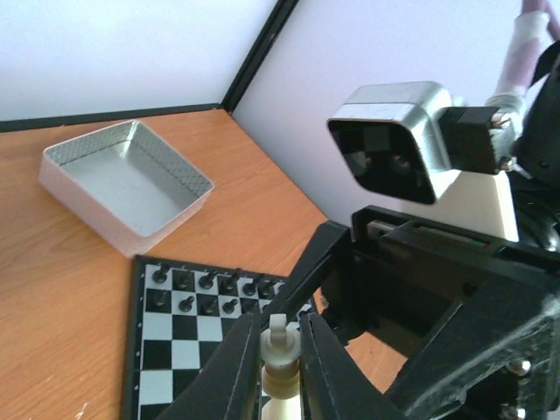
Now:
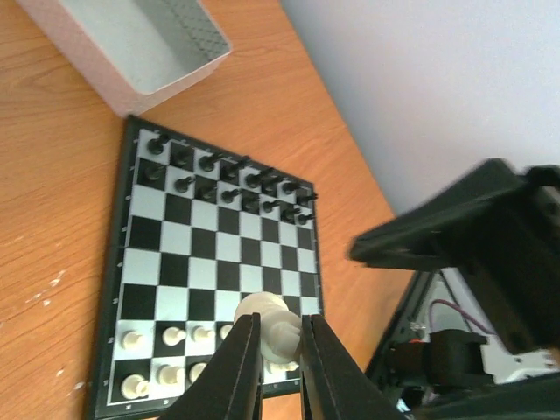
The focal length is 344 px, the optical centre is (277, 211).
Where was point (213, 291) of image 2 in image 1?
hidden
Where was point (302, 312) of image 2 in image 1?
hidden
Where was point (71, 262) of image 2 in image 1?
[93, 394]
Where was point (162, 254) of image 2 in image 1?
[174, 371]
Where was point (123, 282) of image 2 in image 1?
[140, 404]
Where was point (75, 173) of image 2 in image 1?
[94, 313]
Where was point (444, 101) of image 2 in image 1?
hidden
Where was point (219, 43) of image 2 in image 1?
[203, 183]
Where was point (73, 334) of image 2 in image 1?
out of view
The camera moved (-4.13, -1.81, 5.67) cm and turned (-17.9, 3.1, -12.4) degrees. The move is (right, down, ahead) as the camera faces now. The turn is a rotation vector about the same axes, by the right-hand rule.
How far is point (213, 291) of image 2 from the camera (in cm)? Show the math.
Same point in image 1: hidden, so can't triangulate
Depth by eye: about 35.8 cm
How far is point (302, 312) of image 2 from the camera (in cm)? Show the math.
Same point in image 1: hidden, so can't triangulate
Depth by eye: about 43.3 cm
